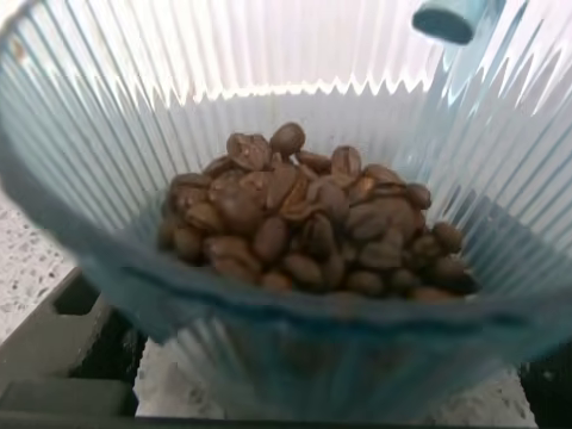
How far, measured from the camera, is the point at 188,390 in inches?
4.67

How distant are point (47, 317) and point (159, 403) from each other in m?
0.056

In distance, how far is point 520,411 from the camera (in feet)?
0.375

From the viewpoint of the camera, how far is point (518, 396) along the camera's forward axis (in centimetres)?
11.7

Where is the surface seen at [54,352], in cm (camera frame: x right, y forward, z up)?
(-4.2, 6.9, -2.5)

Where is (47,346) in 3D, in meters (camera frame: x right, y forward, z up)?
(-0.044, 0.070, -0.024)

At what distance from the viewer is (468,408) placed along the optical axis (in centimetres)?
11.5

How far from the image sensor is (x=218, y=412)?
0.114 metres

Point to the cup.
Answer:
(304,227)

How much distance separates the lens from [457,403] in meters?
0.115

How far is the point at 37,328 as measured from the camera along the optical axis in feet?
0.241

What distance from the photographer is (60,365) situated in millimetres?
67
